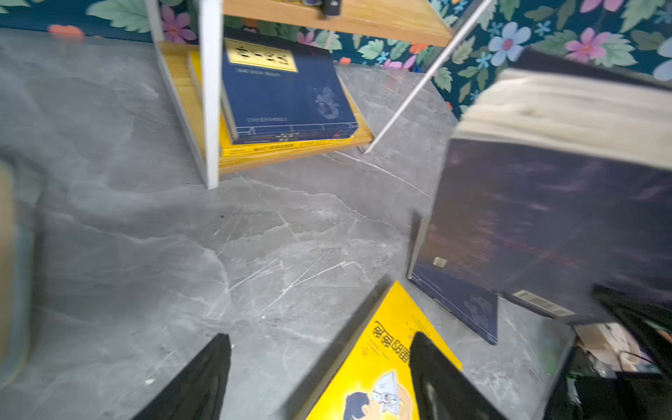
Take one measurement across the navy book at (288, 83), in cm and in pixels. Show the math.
Physical size ≈ 14.0 cm
Opposite edges: (286, 40), (291, 140)
Size in the image = sqrt((291 - 286)^2 + (140 - 40)^2) = 100 px
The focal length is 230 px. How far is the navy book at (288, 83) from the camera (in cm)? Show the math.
Depth = focal length * physical size / size in the image = 230 * 14.0 / 100 = 32.2 cm
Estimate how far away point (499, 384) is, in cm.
36.1
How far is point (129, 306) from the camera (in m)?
0.22
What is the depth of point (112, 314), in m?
0.21
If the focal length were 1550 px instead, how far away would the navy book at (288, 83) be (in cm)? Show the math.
Depth = focal length * physical size / size in the image = 1550 * 14.0 / 100 = 217.0 cm
